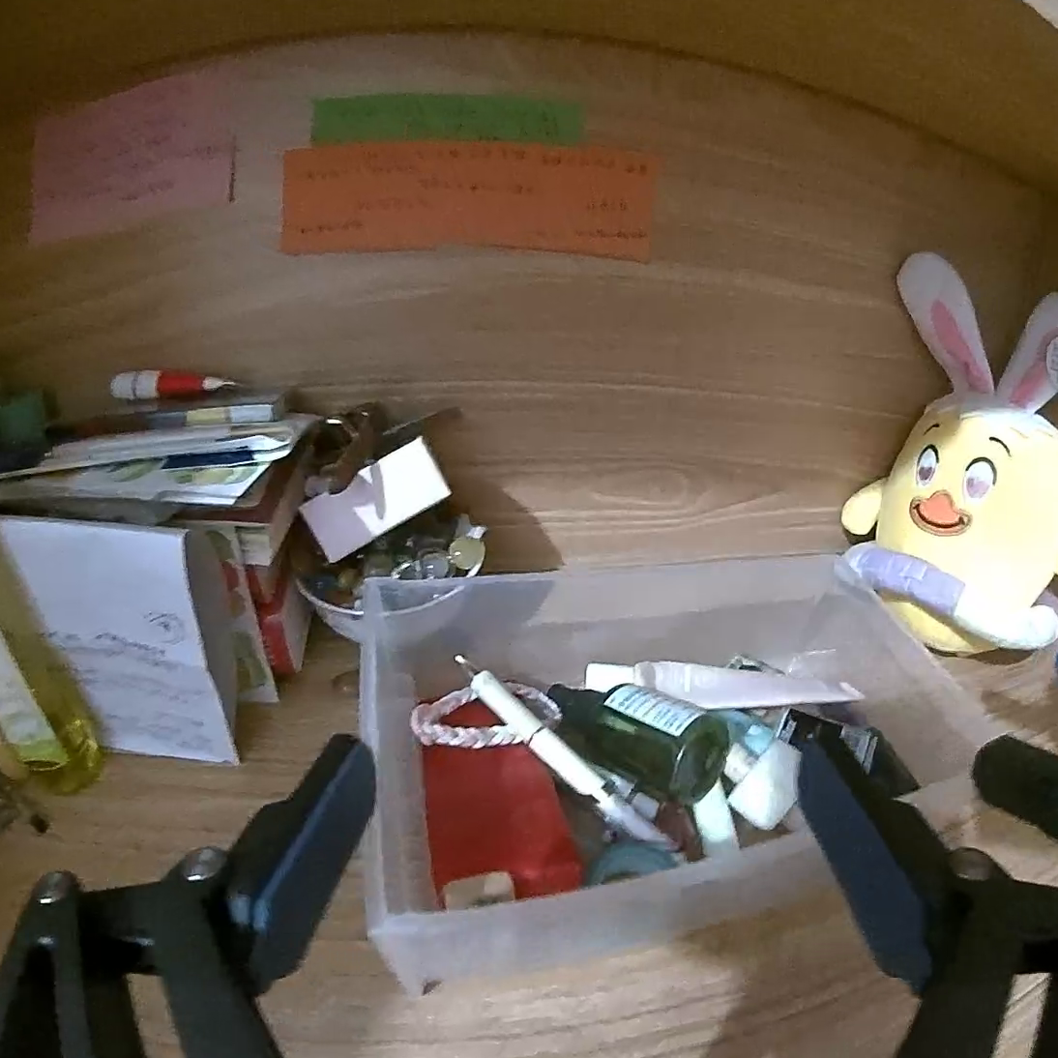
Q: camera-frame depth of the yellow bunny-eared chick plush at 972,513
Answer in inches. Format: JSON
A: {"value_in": 12.2}
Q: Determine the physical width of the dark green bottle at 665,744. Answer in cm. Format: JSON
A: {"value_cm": 3.9}
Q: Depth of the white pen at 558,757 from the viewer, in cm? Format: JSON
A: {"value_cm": 24.4}
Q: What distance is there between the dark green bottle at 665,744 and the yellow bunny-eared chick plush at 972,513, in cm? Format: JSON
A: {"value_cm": 24.7}
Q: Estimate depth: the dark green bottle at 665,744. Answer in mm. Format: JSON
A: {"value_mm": 229}
